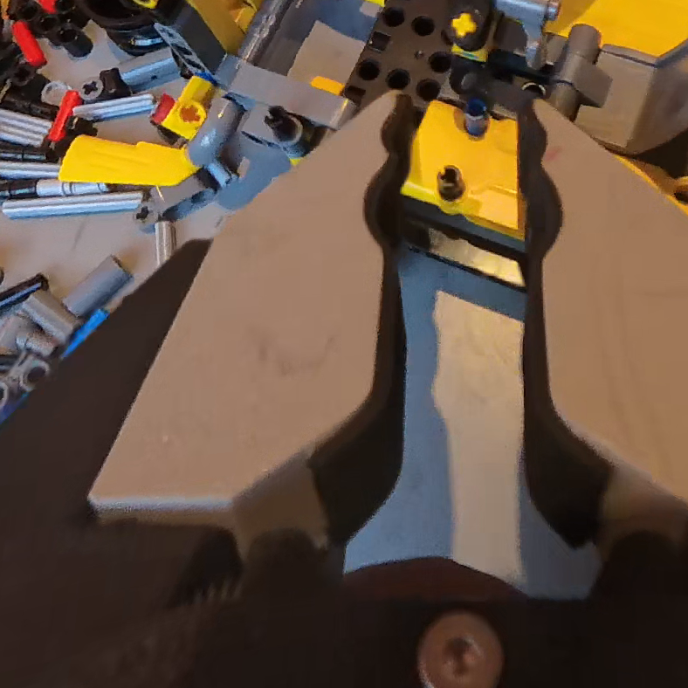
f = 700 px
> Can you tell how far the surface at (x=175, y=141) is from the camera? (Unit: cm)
20.7 cm.
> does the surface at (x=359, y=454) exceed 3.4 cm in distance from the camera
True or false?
True.
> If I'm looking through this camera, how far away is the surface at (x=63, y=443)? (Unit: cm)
7.9 cm.
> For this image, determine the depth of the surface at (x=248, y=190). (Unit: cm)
20.1 cm.
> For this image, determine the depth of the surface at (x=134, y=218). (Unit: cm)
20.3 cm.
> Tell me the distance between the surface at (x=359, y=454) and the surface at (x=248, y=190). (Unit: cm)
14.0 cm.
